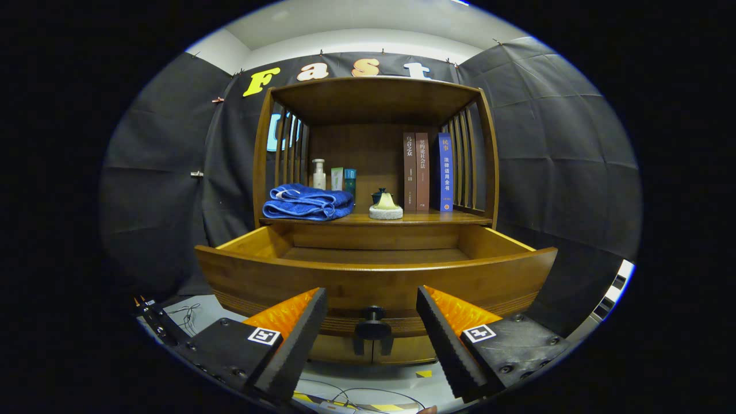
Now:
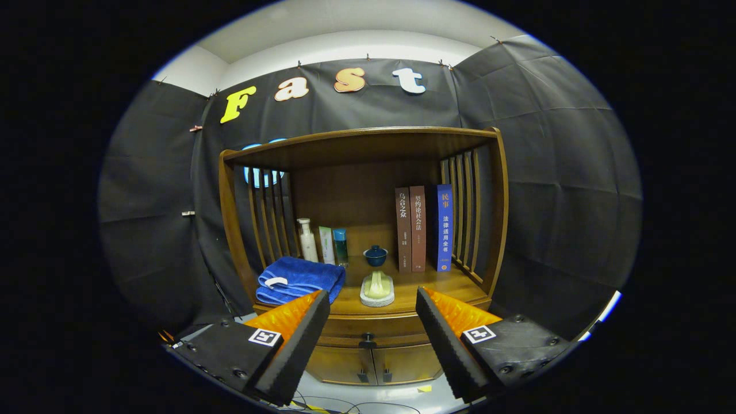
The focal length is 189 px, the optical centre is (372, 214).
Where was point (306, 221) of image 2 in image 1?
[320, 160]
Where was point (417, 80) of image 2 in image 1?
[425, 73]
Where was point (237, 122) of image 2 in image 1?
[259, 96]
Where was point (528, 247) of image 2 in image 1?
[525, 217]
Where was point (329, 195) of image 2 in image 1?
[343, 147]
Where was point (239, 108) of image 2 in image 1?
[262, 84]
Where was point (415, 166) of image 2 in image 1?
[420, 129]
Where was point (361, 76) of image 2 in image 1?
[376, 65]
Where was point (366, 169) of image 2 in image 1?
[378, 128]
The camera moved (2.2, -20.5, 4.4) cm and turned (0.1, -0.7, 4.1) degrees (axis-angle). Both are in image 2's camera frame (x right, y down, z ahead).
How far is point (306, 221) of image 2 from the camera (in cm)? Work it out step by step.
Same point in image 1: (320, 160)
Lens distortion: too large to triangulate
Depth ≈ 52.2 cm
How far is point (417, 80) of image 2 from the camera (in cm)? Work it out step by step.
Same point in image 1: (425, 73)
Lens distortion: too large to triangulate
Depth ≈ 90.2 cm
